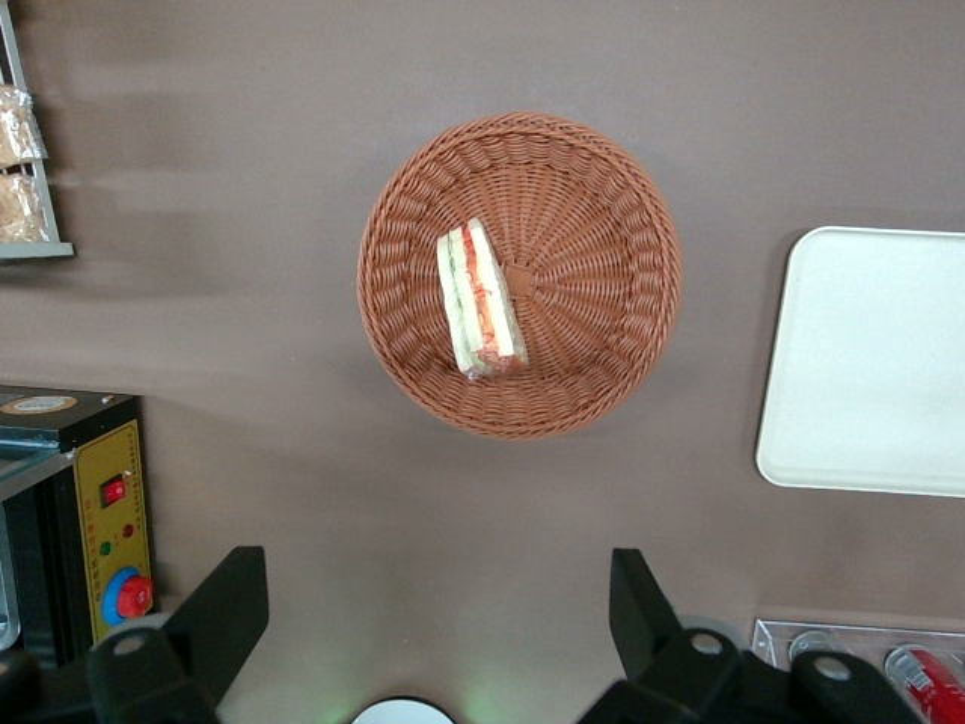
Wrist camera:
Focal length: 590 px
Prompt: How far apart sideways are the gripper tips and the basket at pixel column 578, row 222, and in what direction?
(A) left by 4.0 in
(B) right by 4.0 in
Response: (B)

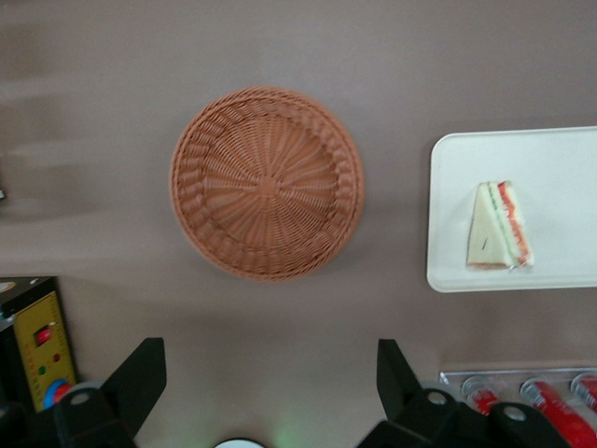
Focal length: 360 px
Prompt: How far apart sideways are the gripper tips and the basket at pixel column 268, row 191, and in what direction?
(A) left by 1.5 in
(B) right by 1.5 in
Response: (A)

